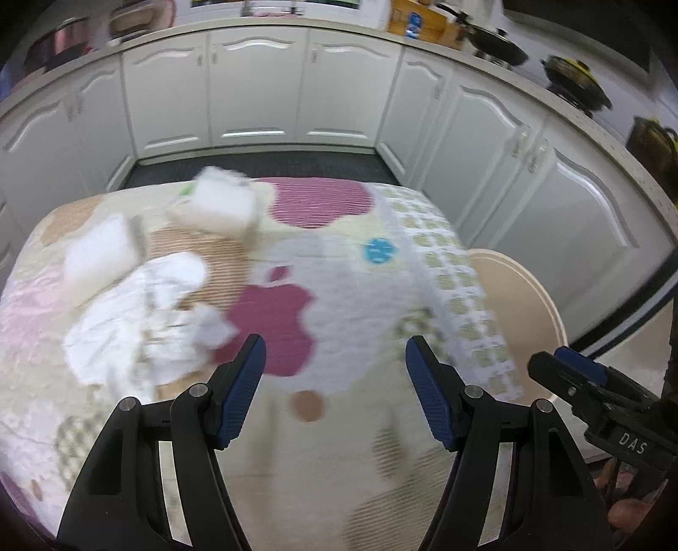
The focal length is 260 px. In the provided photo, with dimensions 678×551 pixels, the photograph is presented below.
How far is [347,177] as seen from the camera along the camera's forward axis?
125.8 cm

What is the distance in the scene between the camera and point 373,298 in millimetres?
208

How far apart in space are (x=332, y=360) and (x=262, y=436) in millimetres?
71

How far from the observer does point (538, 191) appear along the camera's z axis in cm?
50.5

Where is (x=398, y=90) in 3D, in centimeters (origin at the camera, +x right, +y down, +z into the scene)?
(32.4, -95.3, 105.2)

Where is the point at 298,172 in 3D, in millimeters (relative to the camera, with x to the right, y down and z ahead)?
(-181, -519, 1217)

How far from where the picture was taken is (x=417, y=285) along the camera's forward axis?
22.3cm

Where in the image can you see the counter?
[540,92]

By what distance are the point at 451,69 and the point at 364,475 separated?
1.140m

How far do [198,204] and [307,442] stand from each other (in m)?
0.185

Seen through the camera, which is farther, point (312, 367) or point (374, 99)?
point (374, 99)

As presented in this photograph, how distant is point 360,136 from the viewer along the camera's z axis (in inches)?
52.79

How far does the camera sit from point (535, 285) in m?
0.367

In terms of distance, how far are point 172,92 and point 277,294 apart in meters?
1.341

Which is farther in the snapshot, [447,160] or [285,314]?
[447,160]

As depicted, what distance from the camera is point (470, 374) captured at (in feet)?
0.586

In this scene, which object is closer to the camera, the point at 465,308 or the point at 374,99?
the point at 465,308

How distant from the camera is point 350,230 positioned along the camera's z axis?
9.77 inches
